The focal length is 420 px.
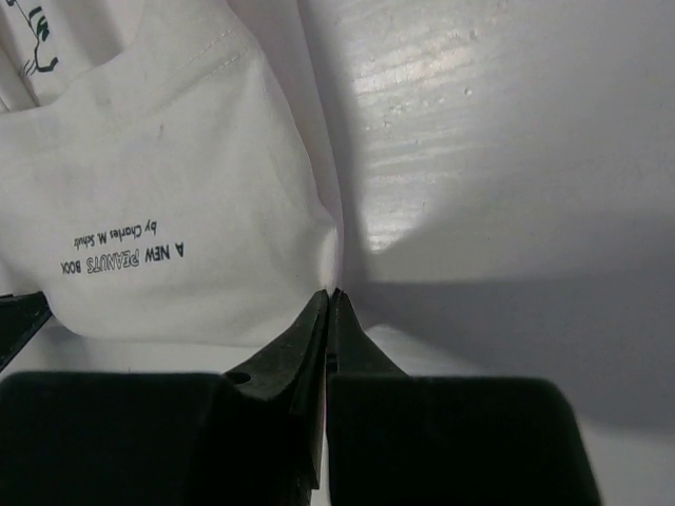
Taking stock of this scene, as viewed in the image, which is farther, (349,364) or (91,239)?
(91,239)

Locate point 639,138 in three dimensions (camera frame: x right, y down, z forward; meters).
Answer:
(0.067, -0.026, 0.094)

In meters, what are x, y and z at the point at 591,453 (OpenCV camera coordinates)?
(0.075, 0.062, 0.125)

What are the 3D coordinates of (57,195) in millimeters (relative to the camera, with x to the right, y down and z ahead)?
(-141, -27, 200)

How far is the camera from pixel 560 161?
0.10m

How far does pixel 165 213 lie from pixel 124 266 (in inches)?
1.46

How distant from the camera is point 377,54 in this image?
11.9 cm

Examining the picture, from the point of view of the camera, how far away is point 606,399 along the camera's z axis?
11.7 centimetres

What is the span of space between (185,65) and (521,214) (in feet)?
0.40

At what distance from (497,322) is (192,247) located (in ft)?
0.38

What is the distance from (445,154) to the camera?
118 millimetres

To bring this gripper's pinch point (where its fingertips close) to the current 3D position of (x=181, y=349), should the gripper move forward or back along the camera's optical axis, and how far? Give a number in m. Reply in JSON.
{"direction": "forward", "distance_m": 0.076}

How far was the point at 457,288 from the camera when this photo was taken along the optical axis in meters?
0.13

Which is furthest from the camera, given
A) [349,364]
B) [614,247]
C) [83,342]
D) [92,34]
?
[83,342]

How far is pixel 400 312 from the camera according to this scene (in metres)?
0.14

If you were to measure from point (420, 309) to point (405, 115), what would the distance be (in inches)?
2.46

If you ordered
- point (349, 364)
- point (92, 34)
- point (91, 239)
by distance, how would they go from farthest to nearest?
point (91, 239), point (92, 34), point (349, 364)

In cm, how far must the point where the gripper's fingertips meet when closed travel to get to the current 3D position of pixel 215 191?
5.9

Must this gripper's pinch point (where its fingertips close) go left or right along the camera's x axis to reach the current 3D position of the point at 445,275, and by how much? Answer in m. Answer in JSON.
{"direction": "right", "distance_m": 0.037}

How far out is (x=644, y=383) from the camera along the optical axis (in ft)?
0.36

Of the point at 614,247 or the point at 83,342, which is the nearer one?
the point at 614,247

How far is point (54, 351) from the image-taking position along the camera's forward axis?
326 mm

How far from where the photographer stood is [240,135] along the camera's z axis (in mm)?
141

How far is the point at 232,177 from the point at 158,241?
4.9cm

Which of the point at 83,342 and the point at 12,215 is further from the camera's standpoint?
the point at 83,342

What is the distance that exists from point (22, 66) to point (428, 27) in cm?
20.8

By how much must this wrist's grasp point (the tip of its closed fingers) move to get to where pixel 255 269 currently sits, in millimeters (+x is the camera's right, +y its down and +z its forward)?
(-28, -12, 5)
